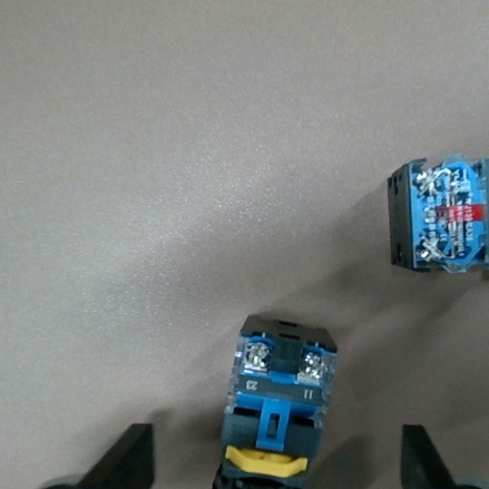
Q1. which direction should the robot hand go, and how much, to face the green button at (x=479, y=212) straight on
Tell me briefly.
A1. Go 64 millimetres right and 83 millimetres up.

Q2. How distant is the red button at (x=275, y=391) from the gripper fingertips? Tell me briefly.
A2. 48 millimetres in a straight line.

